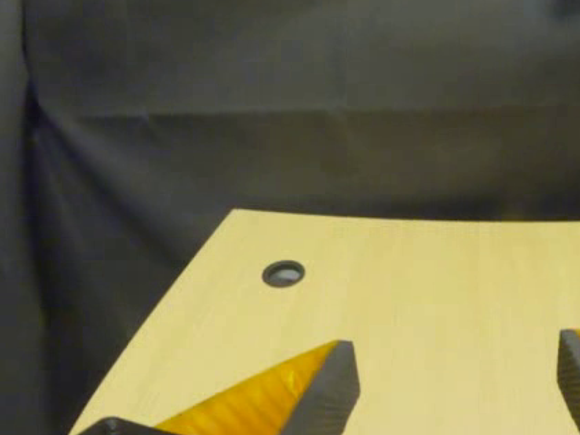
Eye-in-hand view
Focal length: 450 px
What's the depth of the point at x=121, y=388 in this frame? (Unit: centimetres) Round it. 46 cm
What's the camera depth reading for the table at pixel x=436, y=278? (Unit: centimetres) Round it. 54 cm
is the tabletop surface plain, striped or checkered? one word plain
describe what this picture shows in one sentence A light wood-look table with a round dark-rimmed hole in front of a dark cloth backdrop, with orange and dark grey gripper parts at the bottom and right edges.
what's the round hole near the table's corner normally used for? passing cables through
